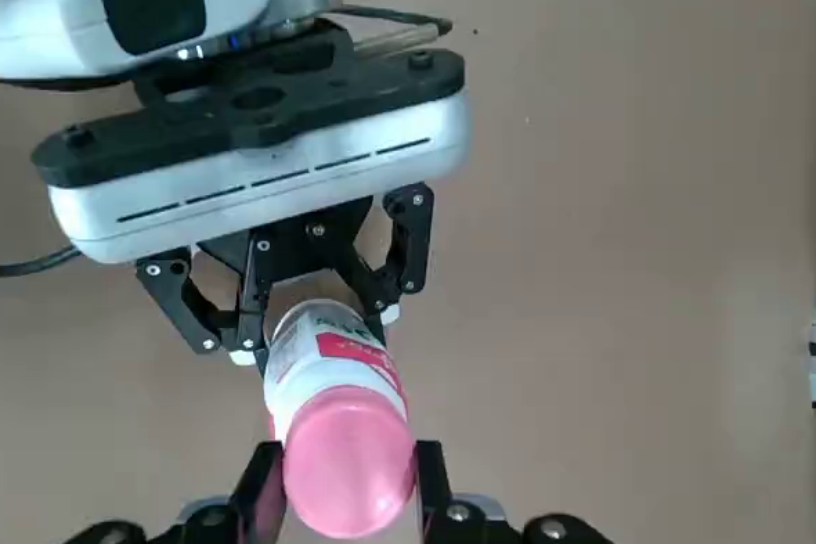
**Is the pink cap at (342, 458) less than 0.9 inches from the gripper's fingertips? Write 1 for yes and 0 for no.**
1

